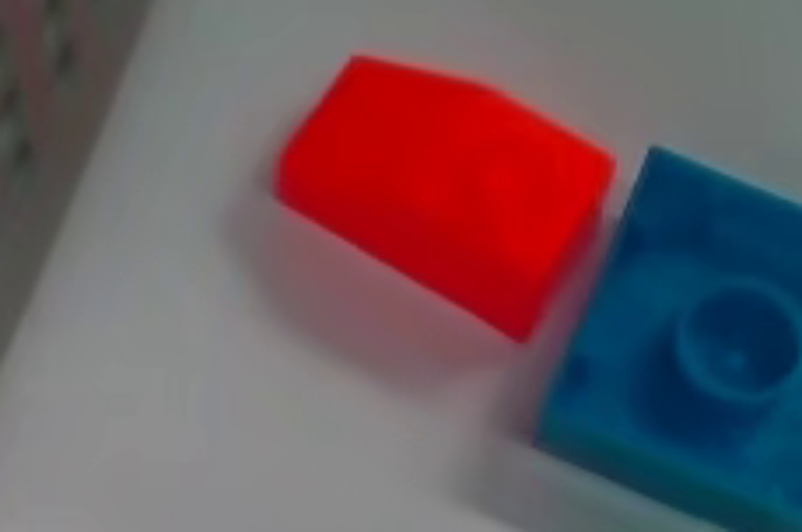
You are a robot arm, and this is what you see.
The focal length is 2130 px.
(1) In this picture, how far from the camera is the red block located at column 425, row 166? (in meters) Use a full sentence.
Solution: The red block located at column 425, row 166 lies at roughly 0.215 meters from the camera.
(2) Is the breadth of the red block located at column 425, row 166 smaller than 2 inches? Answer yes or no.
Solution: yes
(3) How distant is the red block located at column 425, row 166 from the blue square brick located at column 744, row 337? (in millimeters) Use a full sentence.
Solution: As the crow flies, the blue square brick located at column 744, row 337 to the red block located at column 425, row 166 is 37 millimeters.
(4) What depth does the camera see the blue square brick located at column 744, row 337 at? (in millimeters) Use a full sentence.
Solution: The depth of the blue square brick located at column 744, row 337 is 216 millimeters.
